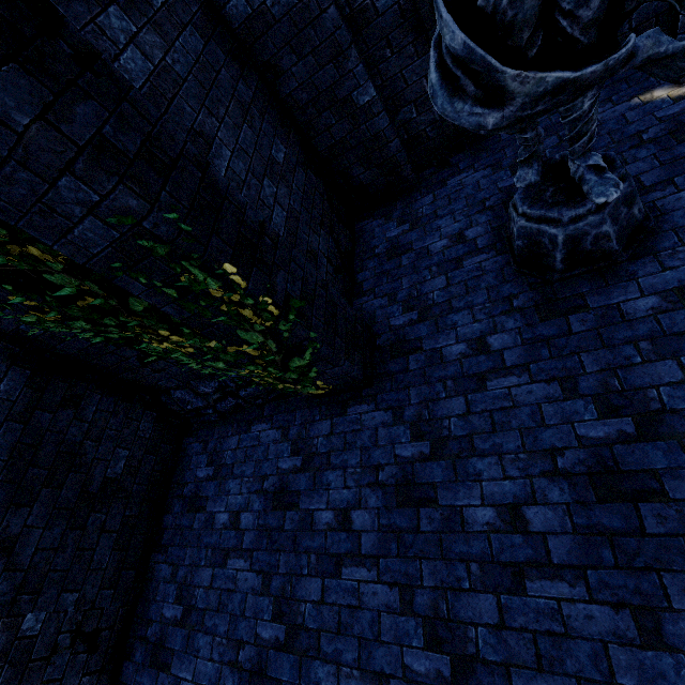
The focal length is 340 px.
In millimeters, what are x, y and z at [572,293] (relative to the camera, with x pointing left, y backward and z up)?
(-2069, -3086, 439)

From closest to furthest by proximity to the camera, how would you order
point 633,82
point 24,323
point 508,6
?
1. point 508,6
2. point 24,323
3. point 633,82

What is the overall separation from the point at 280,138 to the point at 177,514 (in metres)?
4.95

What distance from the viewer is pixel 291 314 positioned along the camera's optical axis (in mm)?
2607

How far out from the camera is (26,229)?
6.67ft

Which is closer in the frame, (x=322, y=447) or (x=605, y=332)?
(x=605, y=332)

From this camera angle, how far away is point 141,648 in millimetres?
3875

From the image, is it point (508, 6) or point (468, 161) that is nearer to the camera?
point (508, 6)

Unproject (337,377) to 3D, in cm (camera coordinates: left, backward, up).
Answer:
(5, -361, -37)

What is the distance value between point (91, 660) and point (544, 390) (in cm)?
543

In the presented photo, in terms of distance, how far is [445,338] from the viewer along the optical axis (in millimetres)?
3578

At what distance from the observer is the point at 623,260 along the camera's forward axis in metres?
2.94

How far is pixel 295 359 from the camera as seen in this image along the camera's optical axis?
3.09m

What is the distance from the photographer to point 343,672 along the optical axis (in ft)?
8.86

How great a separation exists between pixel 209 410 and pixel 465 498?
3496 mm

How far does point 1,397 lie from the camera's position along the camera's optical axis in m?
3.64

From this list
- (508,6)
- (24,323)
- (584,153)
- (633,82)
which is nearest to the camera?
(508,6)

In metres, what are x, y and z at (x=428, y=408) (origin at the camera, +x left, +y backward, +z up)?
(-0.84, -3.33, -0.64)

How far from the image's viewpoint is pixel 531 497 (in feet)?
8.40

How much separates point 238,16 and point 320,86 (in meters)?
1.00

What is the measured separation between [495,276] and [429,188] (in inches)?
76.7

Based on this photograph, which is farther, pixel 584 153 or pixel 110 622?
pixel 110 622

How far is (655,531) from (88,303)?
14.1ft
